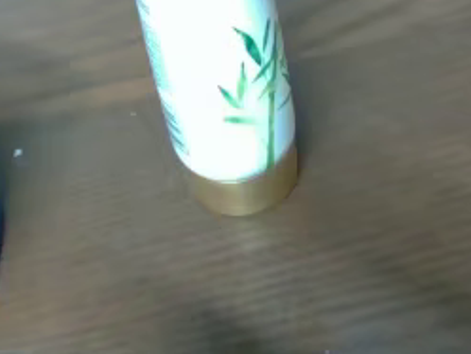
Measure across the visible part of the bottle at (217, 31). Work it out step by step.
Actual size: about 4.2 cm
Edge pixels: (146, 48), (276, 18)
Size in the image = sqrt((276 - 146)^2 + (48 - 18)^2) = 133 px
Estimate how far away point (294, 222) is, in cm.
24.6
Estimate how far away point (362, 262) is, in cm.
22.9
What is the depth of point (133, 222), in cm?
26.4
